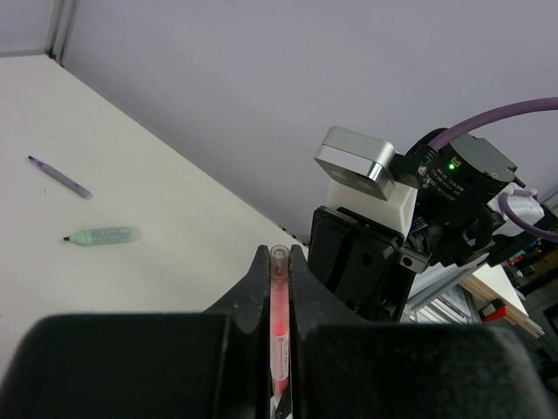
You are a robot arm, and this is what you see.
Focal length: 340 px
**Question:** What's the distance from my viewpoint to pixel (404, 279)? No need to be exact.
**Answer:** 223 mm.

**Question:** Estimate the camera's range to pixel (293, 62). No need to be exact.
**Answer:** 660 mm.

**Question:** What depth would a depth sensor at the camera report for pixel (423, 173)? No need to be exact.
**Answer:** 183 mm.

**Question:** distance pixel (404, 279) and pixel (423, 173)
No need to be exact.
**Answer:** 76 mm.

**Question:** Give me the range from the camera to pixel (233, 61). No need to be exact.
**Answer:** 685 mm.

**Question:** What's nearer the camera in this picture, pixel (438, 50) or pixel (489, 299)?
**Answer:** Pixel (438, 50).

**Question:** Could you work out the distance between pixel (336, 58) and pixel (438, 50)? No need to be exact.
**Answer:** 179 mm.

